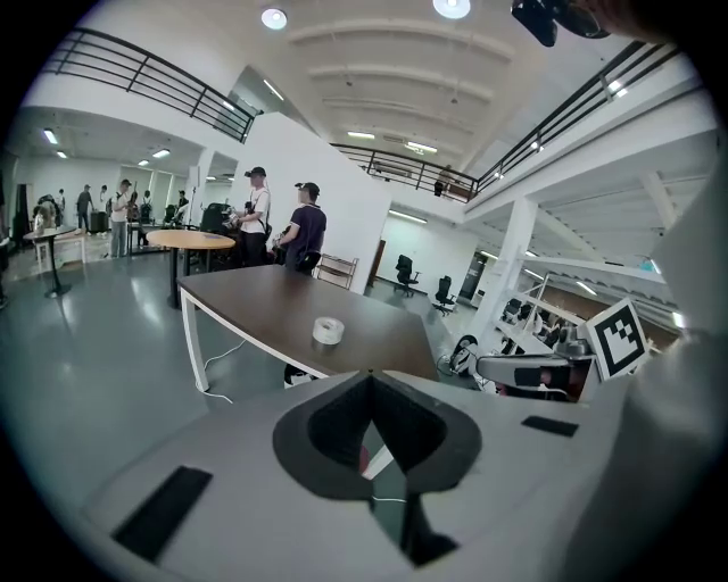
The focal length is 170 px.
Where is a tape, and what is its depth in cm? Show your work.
Pixel: (328, 330)
Endpoints: (313, 327), (342, 335)
Size in pixels = sqrt((342 - 313)**2 + (335 - 327)**2) = 30 px
Real size ~ 11.1 cm
Distance from the camera = focal length * real size / size in pixels = 170 * 11.1 / 30 = 62.9 cm
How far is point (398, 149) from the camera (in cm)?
612.6
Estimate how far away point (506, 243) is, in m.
1.983
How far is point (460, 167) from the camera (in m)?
5.731
